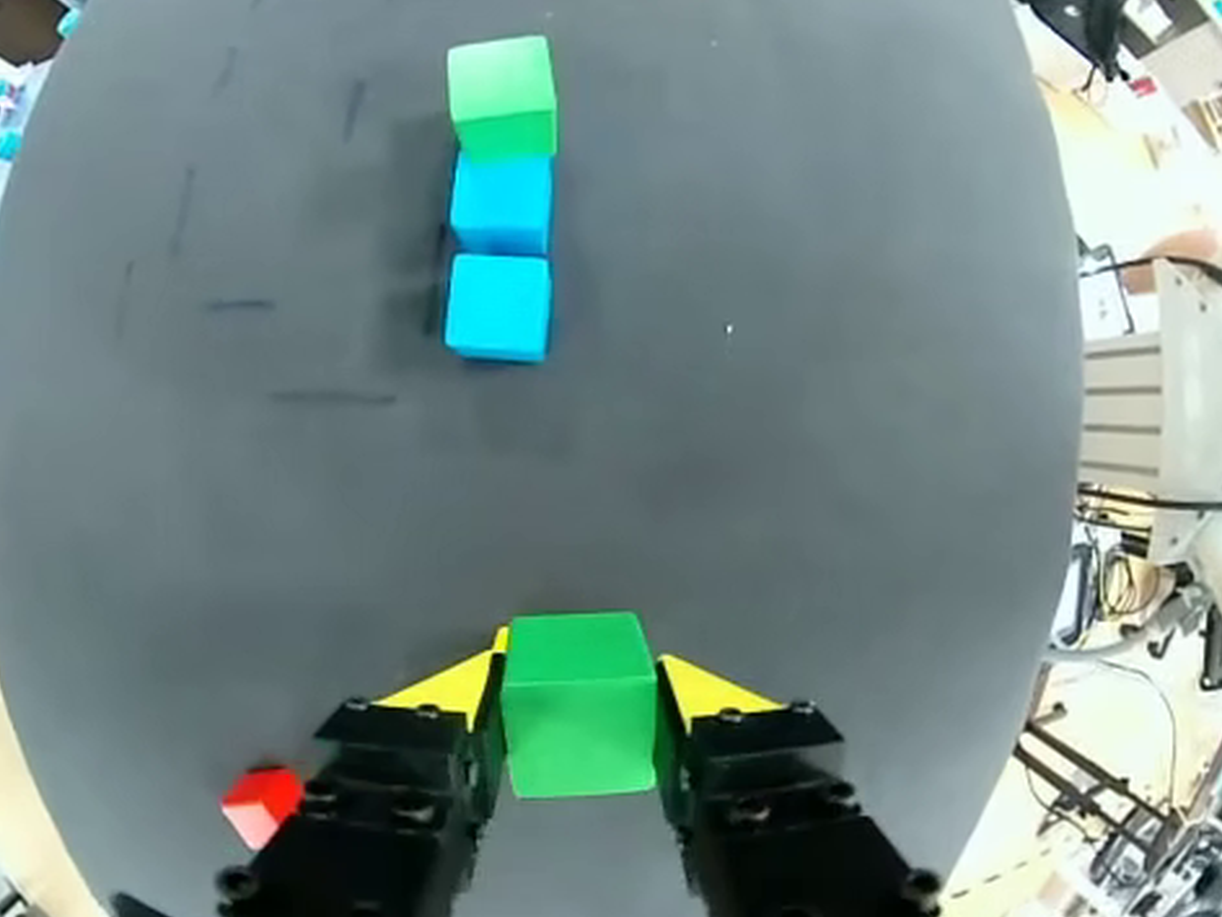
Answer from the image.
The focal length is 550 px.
(1) With view-space z negative in front of the camera, would the blue cube @ column 498, row 294 or the green cube @ column 581, row 677 have a z of greater magnitude? Answer the green cube @ column 581, row 677 or the blue cube @ column 498, row 294.
Solution: the blue cube
(2) Which of the blue cube @ column 498, row 294 or the green cube @ column 581, row 677 leaves more empty space between itself and the top of the image?
Solution: the green cube
(3) Moving straight from the camera at a steady speed, which of the green cube @ column 581, row 677 or the blue cube @ column 498, row 294 would be reached later?
Solution: the blue cube
(4) Reading the photo as a north-up map, which of the green cube @ column 581, row 677 or the blue cube @ column 498, row 294 would you reach first when walking in from its southern edge?
Solution: the green cube
